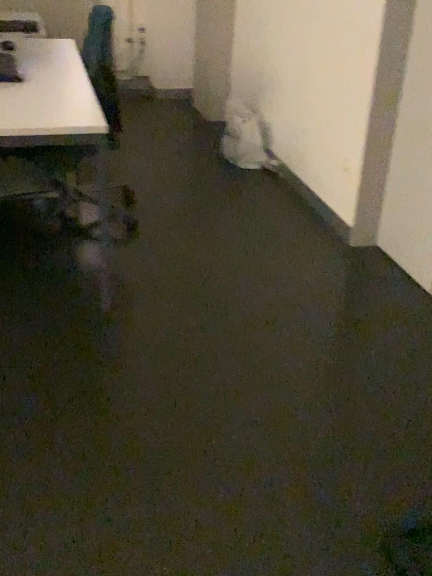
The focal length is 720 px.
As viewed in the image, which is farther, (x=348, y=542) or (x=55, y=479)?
(x=55, y=479)

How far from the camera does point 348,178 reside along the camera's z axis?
329 centimetres

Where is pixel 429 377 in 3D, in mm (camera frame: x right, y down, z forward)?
(716, 299, 2436)

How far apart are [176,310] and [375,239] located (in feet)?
3.50

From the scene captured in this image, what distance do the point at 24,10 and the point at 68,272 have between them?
8.09ft

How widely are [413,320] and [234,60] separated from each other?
2557 mm

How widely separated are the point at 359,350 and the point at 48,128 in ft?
4.37

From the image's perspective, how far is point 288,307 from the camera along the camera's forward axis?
2.80m

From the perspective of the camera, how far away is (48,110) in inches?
99.3

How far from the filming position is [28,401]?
2221 mm

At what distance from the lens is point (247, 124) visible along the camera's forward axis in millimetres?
4348

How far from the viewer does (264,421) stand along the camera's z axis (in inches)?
86.5

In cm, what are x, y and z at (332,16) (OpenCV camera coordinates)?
(54, -126, 326)

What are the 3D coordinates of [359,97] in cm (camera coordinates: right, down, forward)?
(63, -83, 310)

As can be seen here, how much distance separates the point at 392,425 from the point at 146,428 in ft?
2.44

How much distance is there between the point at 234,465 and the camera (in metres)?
2.02

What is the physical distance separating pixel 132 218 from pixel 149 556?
199 cm

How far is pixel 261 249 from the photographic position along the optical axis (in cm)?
324

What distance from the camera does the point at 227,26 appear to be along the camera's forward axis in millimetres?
4669
